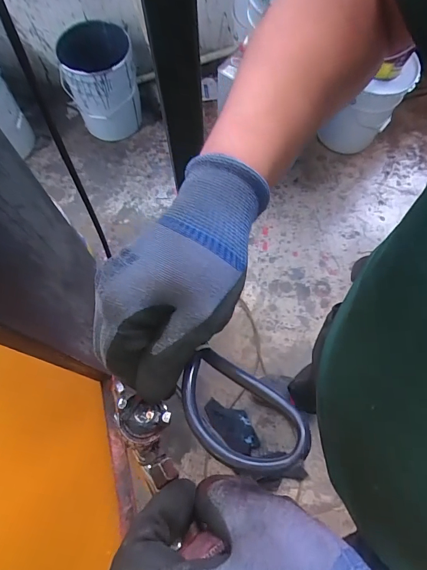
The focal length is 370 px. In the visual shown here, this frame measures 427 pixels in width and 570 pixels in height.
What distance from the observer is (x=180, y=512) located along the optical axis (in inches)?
7.96

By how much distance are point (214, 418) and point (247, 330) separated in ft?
1.107

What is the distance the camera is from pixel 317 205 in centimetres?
160.4

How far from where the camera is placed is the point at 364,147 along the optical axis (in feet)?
5.601

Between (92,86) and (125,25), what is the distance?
0.366 metres

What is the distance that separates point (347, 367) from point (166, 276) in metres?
0.203

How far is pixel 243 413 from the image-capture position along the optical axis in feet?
4.308

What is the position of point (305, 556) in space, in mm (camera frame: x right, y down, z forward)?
(39, 116, 157)

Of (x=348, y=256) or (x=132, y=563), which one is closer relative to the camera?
(x=132, y=563)

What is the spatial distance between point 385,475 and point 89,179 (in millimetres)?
1650

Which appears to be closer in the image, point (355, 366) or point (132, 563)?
point (132, 563)

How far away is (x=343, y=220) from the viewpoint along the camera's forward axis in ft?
5.230

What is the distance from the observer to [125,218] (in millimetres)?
1611

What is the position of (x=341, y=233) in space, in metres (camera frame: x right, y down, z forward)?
(0.548, -0.220, 1.567)

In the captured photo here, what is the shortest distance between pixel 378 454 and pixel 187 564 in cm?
17.1

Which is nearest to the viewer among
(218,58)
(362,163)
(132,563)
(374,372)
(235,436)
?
(132,563)

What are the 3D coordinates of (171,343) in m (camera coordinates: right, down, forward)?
(-0.024, 0.033, 0.208)

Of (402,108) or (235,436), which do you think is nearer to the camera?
(235,436)

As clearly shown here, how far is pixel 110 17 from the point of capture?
5.106 feet

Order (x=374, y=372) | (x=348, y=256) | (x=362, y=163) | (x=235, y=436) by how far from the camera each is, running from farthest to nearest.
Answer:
1. (x=362, y=163)
2. (x=348, y=256)
3. (x=235, y=436)
4. (x=374, y=372)

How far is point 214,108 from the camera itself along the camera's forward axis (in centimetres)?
192.8

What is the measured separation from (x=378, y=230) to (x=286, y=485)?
3.510 ft

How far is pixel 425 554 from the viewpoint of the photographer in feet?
0.847
